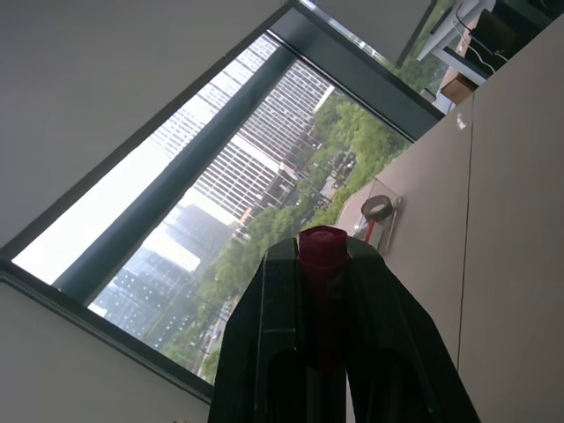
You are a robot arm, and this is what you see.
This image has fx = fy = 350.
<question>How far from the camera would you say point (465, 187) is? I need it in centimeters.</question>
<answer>41.2 centimeters or so.</answer>
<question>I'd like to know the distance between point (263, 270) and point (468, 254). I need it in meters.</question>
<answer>My estimate is 0.315 meters.</answer>
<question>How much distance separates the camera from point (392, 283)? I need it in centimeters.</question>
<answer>Close to 7.2 centimeters.</answer>
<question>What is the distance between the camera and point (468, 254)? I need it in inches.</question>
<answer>That's 13.1 inches.</answer>
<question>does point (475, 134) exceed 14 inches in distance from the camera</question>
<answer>Yes.</answer>
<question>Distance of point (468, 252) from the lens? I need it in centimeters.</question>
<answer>Point (468, 252) sits about 33.5 centimeters away.</answer>
